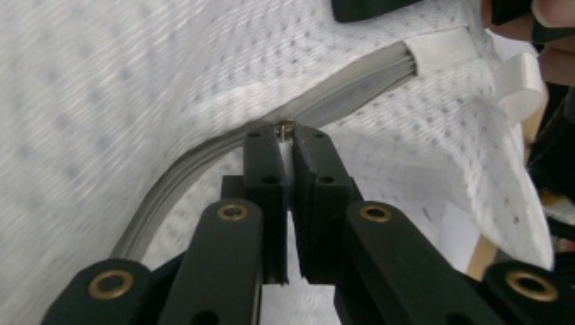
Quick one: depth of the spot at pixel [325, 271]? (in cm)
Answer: 8.8cm
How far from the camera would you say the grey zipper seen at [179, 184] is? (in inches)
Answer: 3.9in
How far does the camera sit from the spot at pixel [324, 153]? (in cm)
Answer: 9.6cm
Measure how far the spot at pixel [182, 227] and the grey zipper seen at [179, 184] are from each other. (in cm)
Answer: 1.2cm
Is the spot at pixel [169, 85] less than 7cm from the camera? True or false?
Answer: false
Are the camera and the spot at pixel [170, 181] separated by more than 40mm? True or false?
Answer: true
